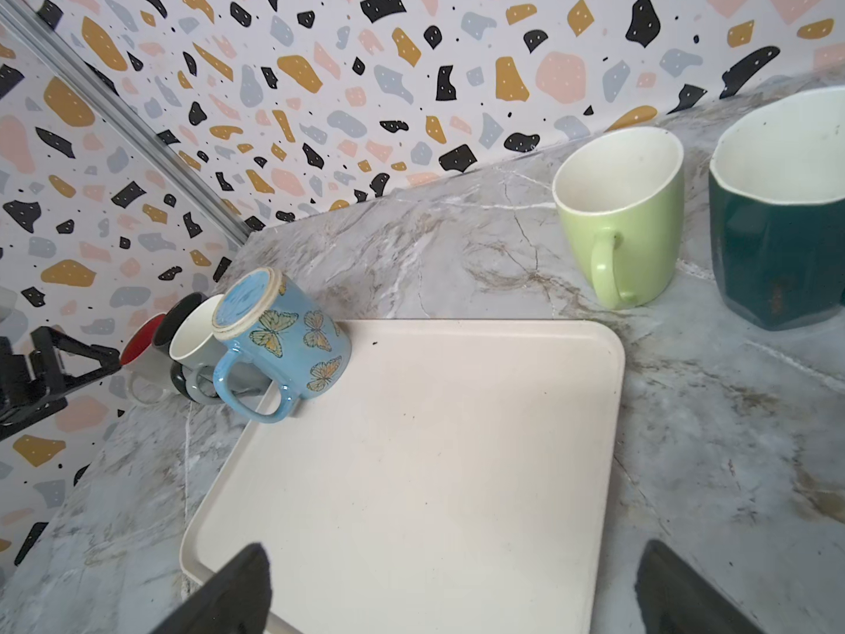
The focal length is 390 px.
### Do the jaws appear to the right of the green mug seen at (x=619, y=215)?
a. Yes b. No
b.

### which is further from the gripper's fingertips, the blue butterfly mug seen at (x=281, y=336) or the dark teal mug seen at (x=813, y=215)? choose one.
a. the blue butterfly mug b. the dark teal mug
a.

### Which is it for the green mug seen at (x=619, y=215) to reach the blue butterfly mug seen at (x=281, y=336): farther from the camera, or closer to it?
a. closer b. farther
b.

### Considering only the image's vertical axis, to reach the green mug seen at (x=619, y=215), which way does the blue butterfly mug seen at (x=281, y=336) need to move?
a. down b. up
b.

